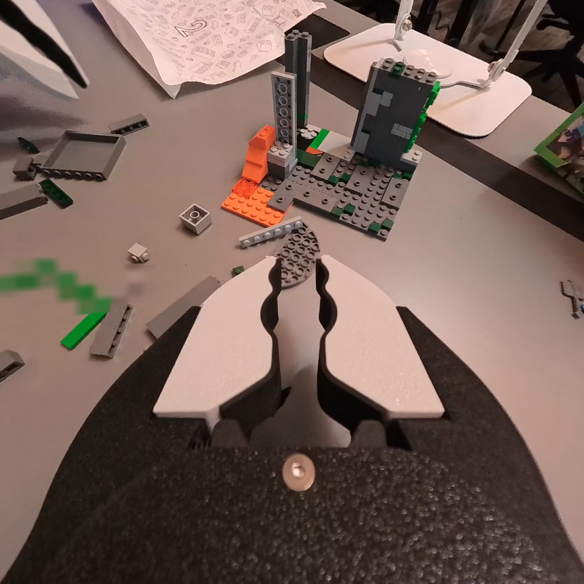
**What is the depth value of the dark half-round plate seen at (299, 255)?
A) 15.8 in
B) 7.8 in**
B

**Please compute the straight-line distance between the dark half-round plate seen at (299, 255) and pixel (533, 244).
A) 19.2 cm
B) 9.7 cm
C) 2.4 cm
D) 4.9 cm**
A

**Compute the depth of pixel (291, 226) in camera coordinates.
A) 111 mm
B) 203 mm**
B

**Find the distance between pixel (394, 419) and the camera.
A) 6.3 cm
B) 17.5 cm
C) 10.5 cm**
A

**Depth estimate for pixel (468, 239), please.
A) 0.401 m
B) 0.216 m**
B

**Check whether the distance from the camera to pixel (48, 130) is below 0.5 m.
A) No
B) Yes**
B

